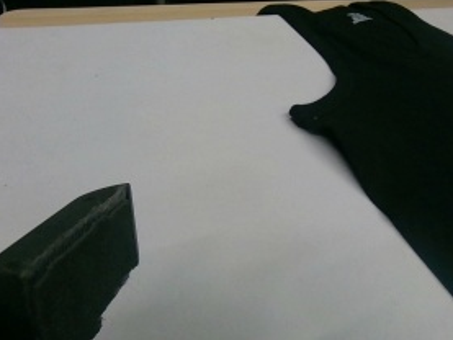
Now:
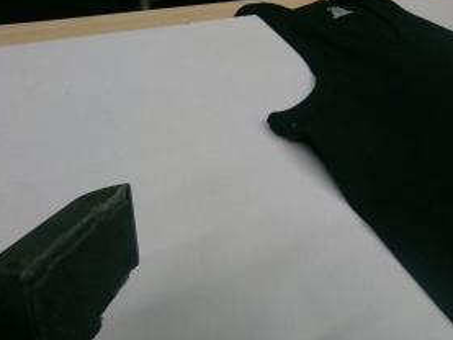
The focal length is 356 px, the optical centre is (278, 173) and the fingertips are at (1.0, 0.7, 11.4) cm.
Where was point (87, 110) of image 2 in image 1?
[116, 91]
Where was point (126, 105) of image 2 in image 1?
[154, 89]
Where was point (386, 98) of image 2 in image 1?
[403, 100]
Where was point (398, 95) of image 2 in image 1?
[415, 98]
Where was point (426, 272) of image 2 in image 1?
[440, 263]
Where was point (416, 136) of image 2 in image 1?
[431, 136]
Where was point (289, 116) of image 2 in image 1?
[311, 109]
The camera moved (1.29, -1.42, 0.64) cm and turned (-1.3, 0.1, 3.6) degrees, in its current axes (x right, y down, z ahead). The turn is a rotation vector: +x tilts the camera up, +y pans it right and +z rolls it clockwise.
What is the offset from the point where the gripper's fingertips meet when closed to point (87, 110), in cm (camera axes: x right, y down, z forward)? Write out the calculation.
Same point in image 1: (116, 91)
Lens distortion: small
Without the rotation = (116, 91) rotated by (1.3, -0.1, -3.6) degrees = (109, 93)
Parallax in x = 109 − 87 = 22 px
Pixels from centre = 109 − 278 = -169 px
Depth = (focal length × move right − pixels from centre × move ahead) ÷ parallax = (356 × 1.29 − (-169) × 0.64) ÷ 22 = (459.24 − (-108.16)) ÷ 22 = 567.4 ÷ 22 = 25.8 cm
Right of the camera = (x − centre x) × depth ÷ focal length = (87 − 278) × 25.8 ÷ 356 = -13.8 cm
Down from the camera = (y − centre y) × depth ÷ focal length = (110 − 173) × 25.8 ÷ 356 = -4.6 cm
Offset = (right, down, depth) − fingertips = (-13.8, -4.6, 25.8) − (1.0, 0.7, 11.4) = (-14.8, -5.3, 14.4) cm
Between the fingers? no
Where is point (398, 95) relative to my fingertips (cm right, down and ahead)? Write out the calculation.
Same point in image 1: (415, 98)
Lens distortion: small
Without the rotation = (415, 98) rotated by (1.3, -0.1, -3.6) degrees = (410, 81)
Parallax in y = 81 − 95 = -14 px
Pixels from centre = 81 − 173 = -92 px
Depth = (focal length × move down − pixels from centre × move ahead) ÷ parallax = (356 × (-1.42) − (-92) × 0.64) ÷ (-14) = (-505.52 − (-58.88)) ÷ (-14) = -446.64 ÷ (-14) = 31.9 cm
Right of the camera = (x − centre x) × depth ÷ focal length = (398 − 278) × 31.9 ÷ 356 = 10.8 cm
Down from the camera = (y − centre y) × depth ÷ focal length = (95 − 173) × 31.9 ÷ 356 = -7.0 cm
Offset = (right, down, depth) − fingertips = (10.8, -7.0, 31.9) − (1.0, 0.7, 11.4) = (9.8, -7.7, 20.5) cm
Between the fingers? no
